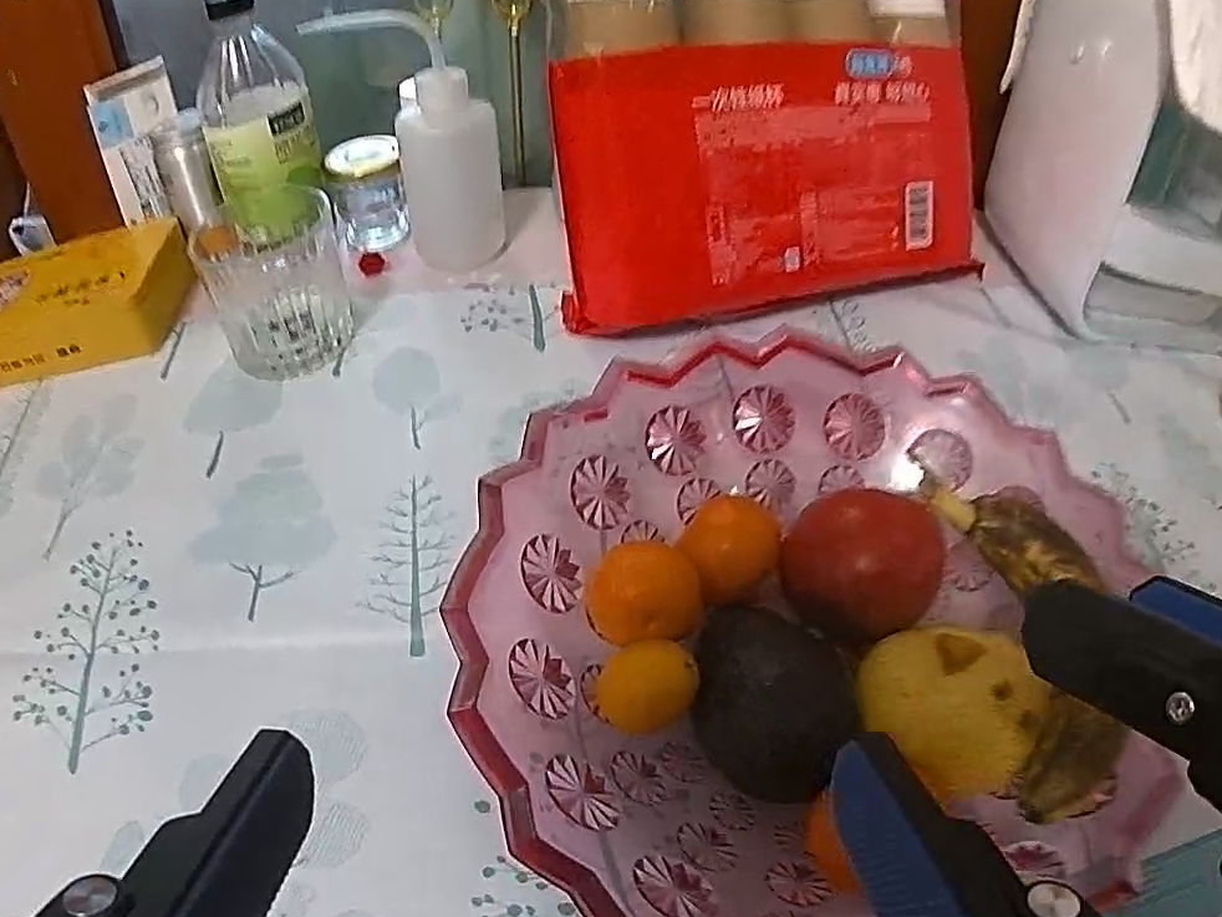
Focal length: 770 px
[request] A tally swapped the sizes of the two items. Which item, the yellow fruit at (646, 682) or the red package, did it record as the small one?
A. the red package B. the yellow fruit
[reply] A. the red package
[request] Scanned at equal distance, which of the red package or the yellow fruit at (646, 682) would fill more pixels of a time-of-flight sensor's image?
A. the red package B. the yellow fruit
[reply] A. the red package
